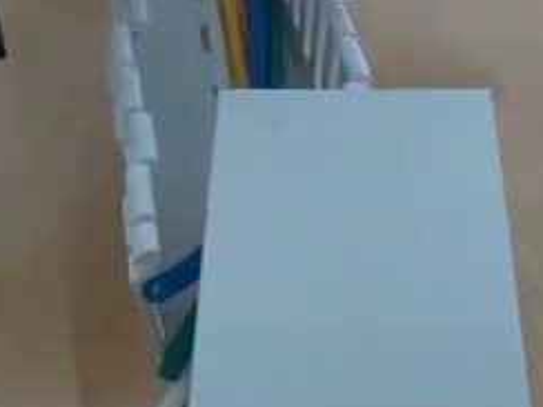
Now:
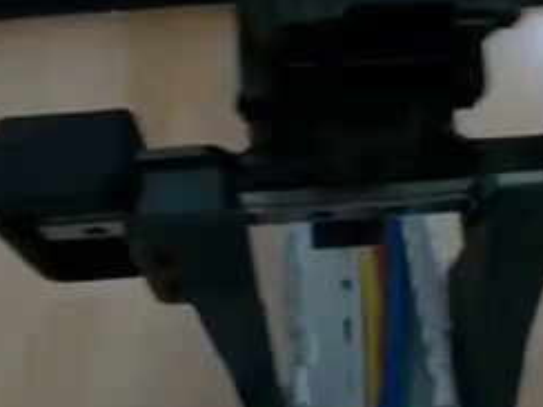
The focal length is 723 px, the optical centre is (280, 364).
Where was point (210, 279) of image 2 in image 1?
moved
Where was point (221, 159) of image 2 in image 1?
moved
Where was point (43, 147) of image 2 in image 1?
moved
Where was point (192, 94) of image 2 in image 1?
out of view
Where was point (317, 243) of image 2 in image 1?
out of view
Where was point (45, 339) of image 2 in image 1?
out of view
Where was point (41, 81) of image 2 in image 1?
out of view
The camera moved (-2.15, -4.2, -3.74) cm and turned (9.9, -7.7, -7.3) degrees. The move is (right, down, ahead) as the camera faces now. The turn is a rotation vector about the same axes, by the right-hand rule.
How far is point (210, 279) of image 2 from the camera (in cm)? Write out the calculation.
Same point in image 1: it moved, so can't triangulate
Estimated depth ≈ 17.9 cm
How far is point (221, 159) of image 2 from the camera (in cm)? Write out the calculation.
Same point in image 1: it moved, so can't triangulate
Estimated depth ≈ 18.5 cm
